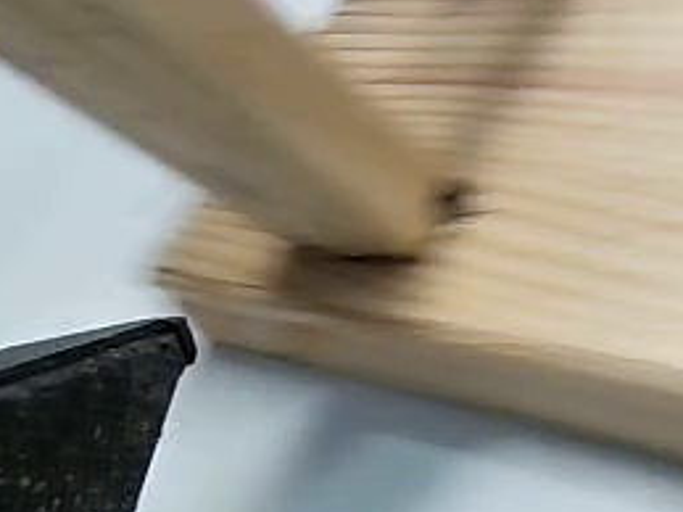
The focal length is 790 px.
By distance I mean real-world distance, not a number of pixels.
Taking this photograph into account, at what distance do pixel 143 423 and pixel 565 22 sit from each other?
0.433 ft

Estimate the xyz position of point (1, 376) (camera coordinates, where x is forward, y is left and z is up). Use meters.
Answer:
(0.076, 0.028, -0.010)

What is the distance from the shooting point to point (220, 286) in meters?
0.177

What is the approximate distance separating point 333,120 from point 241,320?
0.188 ft

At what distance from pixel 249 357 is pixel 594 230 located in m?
0.088

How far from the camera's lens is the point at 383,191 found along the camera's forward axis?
15.2cm

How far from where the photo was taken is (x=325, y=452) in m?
0.166

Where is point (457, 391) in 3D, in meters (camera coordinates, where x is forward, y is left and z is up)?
(0.155, -0.022, -0.027)

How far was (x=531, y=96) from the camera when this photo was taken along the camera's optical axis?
17.0 cm

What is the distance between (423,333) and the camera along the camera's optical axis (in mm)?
146

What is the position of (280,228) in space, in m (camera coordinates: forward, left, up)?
(0.165, 0.011, 0.005)

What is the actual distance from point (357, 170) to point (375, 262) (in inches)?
0.86

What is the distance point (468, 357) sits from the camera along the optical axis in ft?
0.470

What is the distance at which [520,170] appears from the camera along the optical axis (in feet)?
0.517

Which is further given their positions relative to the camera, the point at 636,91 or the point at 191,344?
the point at 636,91

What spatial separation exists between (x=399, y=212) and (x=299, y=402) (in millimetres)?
50

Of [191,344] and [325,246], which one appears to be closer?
[191,344]

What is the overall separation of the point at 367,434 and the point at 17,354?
0.092m

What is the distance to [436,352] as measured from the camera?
5.81 inches

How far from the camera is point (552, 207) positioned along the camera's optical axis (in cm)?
14.8

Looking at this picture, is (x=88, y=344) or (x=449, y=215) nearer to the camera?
(x=88, y=344)
